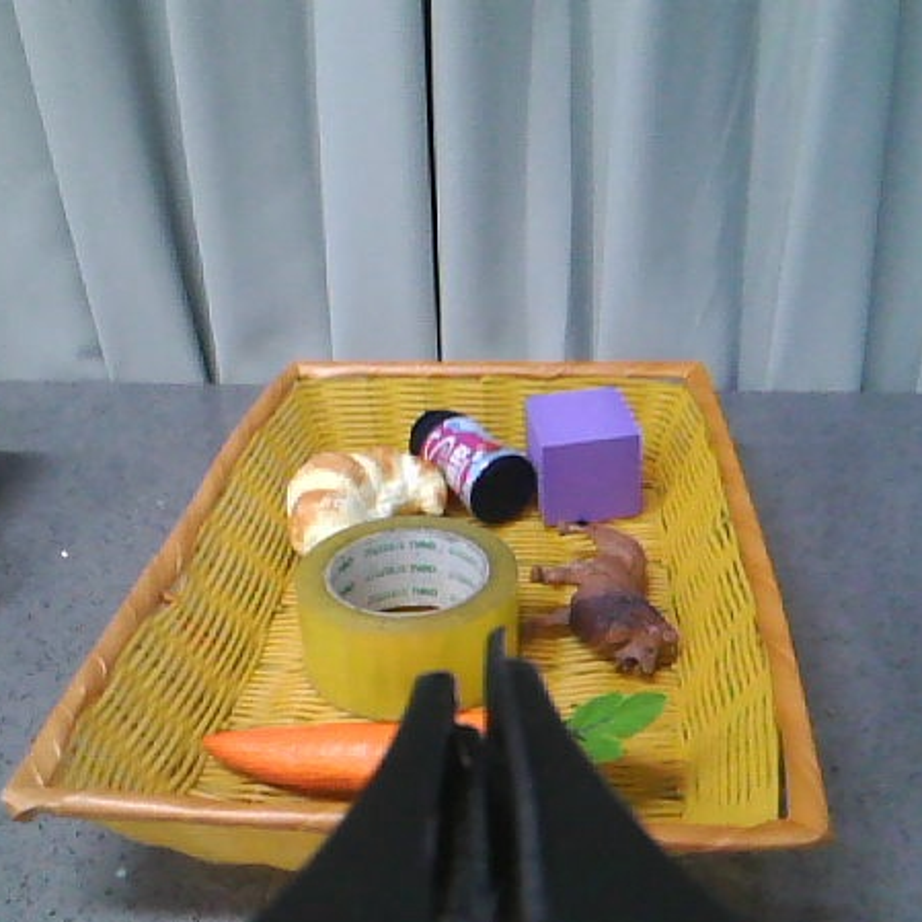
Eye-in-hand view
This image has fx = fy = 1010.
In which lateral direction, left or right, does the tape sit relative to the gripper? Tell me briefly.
From the hand's current position, the tape is to the left.
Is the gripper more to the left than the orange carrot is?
no
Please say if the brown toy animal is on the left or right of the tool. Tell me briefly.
To grasp the brown toy animal, the jaws have to slide right.
